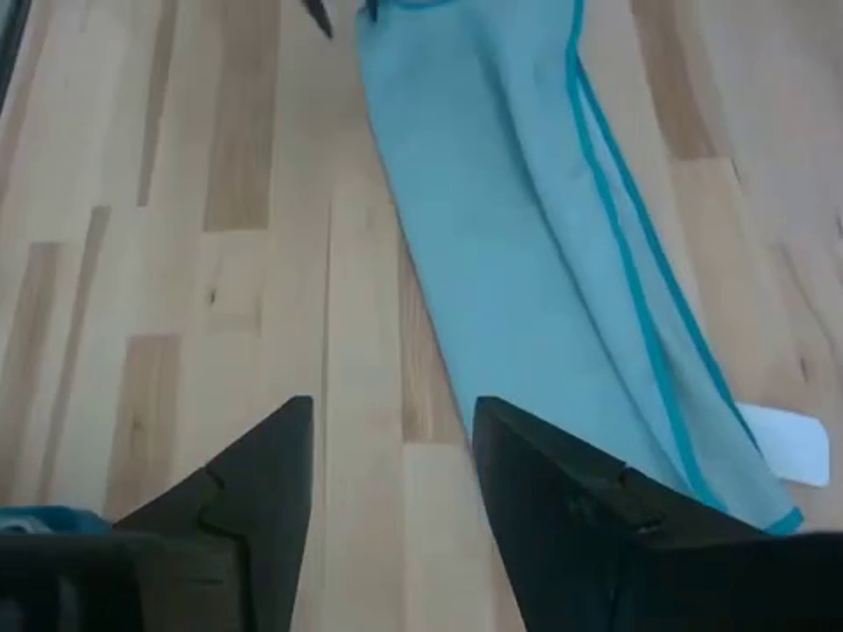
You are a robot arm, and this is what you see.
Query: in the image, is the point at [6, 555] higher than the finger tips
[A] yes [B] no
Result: [B] no
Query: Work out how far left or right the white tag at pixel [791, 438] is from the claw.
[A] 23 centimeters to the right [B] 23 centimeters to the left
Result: [A] 23 centimeters to the right
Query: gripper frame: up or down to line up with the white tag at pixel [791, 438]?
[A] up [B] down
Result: [B] down
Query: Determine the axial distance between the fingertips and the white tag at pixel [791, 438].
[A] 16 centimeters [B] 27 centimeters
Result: [A] 16 centimeters
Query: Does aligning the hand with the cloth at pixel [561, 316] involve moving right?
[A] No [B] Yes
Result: [B] Yes
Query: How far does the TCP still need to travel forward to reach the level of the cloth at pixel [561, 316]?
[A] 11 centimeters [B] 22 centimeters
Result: [B] 22 centimeters
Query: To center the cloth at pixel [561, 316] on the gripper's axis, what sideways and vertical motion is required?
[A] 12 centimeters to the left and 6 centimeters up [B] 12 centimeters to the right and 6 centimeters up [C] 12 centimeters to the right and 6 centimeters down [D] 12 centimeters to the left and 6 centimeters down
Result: [C] 12 centimeters to the right and 6 centimeters down
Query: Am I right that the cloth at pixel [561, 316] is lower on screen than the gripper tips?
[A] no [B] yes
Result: [A] no
